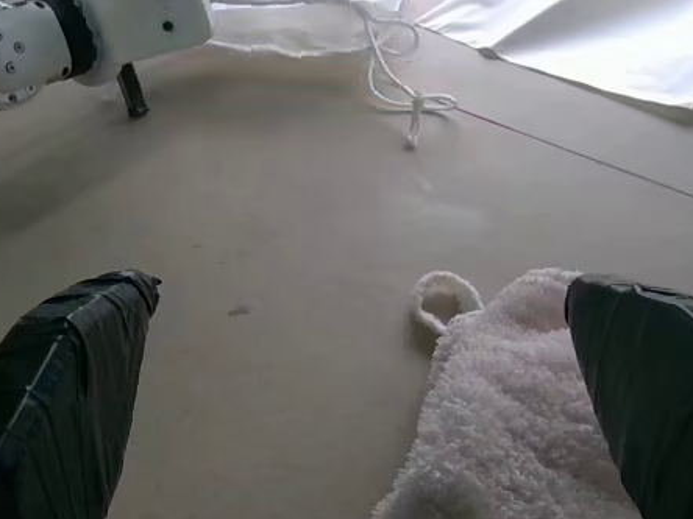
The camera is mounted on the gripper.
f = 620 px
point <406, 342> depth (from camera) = 9.6 in
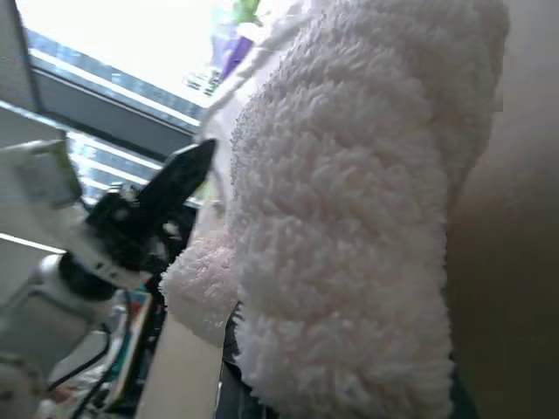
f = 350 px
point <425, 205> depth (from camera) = 2.4 in
